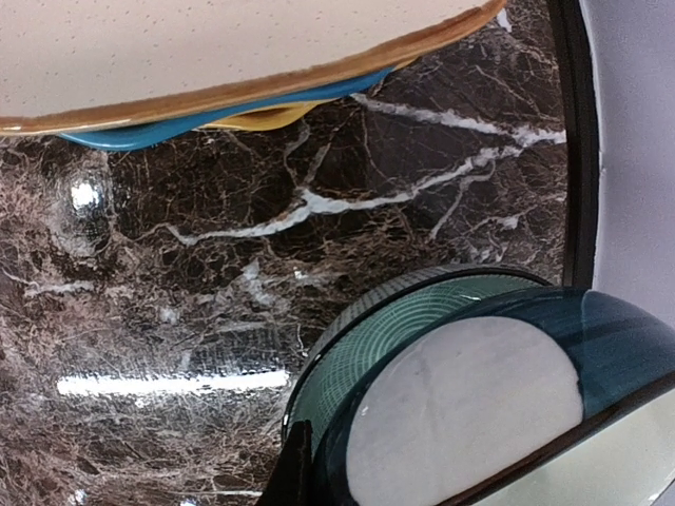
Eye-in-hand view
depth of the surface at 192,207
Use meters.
In camera coordinates, the surface at 192,207 has a depth of 0.14m.
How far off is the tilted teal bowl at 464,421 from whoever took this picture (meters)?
The estimated depth of the tilted teal bowl at 464,421 from the camera is 0.05m.
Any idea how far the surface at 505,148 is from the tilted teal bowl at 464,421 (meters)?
From the surface at 505,148 to the tilted teal bowl at 464,421 it is 0.13m.
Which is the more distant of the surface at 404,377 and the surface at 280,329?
Of the surface at 404,377 and the surface at 280,329, the more remote from the camera is the surface at 280,329.
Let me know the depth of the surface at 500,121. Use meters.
The picture puts the surface at 500,121 at a depth of 0.14m.
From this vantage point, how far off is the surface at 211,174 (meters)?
Relative to the camera, the surface at 211,174 sits at a depth of 0.14m.
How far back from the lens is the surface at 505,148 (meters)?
The surface at 505,148 lies at roughly 0.14m from the camera.
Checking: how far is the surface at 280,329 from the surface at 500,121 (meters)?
Measured point to point, the surface at 280,329 and the surface at 500,121 are 0.13m apart.
